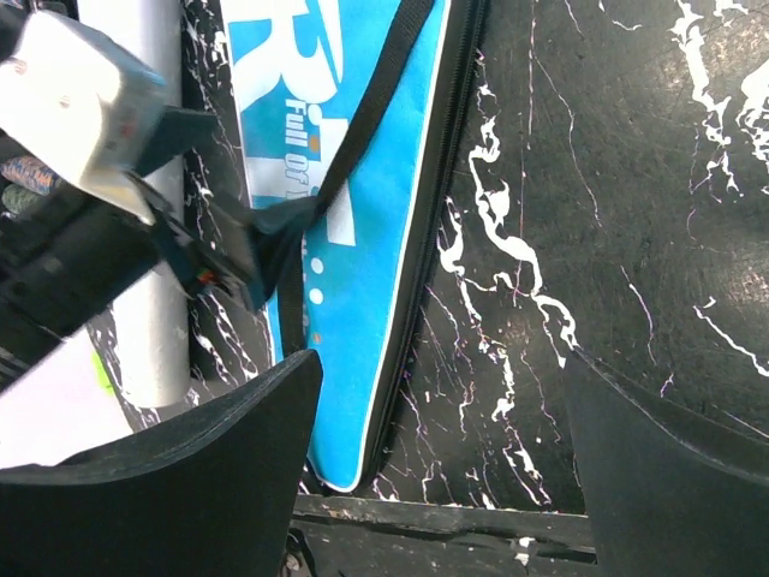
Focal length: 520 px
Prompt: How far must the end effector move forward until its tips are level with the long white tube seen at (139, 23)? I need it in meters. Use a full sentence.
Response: Counting only the direction the gripper points, the long white tube seen at (139, 23) is ahead of the jaw tips by 0.308 meters.

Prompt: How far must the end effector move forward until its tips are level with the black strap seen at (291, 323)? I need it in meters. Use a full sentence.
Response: Counting only the direction the gripper points, the black strap seen at (291, 323) is ahead of the jaw tips by 0.161 meters.

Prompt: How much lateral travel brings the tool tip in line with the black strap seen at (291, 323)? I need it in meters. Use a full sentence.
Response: The off-center distance of the black strap seen at (291, 323) from the gripper centerline is 0.119 meters to the left.

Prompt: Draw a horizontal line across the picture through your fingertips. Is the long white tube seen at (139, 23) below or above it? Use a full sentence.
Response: In the picture, the long white tube seen at (139, 23) is above the fingertips.

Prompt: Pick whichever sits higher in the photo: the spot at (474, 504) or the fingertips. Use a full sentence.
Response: In the photo, the fingertips appear higher than the spot at (474, 504).

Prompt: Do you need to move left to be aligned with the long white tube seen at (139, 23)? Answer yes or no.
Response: yes

